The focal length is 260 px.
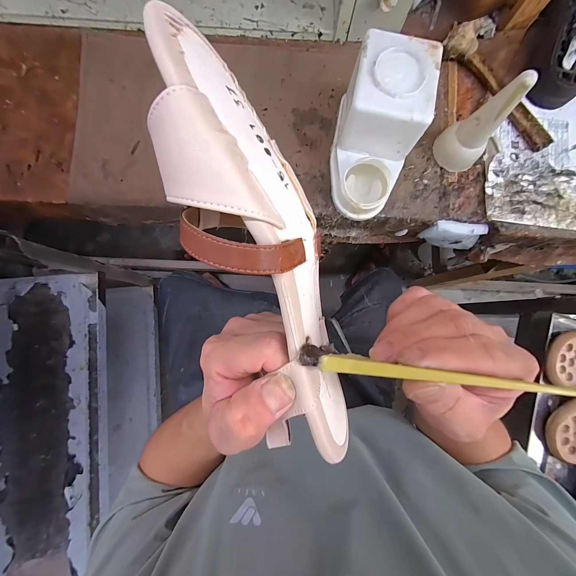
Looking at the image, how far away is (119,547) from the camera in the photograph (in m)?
0.218

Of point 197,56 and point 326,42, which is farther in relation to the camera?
point 326,42

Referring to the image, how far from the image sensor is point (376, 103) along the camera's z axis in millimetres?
315

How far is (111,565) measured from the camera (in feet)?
0.675

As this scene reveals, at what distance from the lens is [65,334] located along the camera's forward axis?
610 mm

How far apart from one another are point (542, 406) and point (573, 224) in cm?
28.9

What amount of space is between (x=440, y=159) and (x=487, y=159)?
2.95 inches

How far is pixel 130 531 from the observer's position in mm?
230

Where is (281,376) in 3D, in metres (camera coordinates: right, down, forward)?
(-0.003, 0.046, 0.136)

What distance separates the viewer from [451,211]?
42.1 centimetres

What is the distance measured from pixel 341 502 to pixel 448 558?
0.256ft

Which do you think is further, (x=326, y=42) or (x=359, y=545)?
(x=326, y=42)

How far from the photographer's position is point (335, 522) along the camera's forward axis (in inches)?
8.14

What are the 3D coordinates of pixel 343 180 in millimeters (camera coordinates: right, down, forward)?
(80, -156, 380)

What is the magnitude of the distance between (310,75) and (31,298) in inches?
29.87

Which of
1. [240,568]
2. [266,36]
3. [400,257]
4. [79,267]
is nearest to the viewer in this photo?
[240,568]

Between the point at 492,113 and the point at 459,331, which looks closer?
the point at 459,331

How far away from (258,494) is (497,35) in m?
0.751

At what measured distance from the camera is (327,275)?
43.44 inches

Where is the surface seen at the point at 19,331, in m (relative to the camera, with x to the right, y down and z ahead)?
(-0.620, 0.101, 0.607)

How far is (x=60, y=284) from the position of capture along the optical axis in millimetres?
617

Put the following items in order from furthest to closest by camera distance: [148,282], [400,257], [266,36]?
[400,257] > [148,282] > [266,36]

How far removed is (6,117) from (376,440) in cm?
70.4
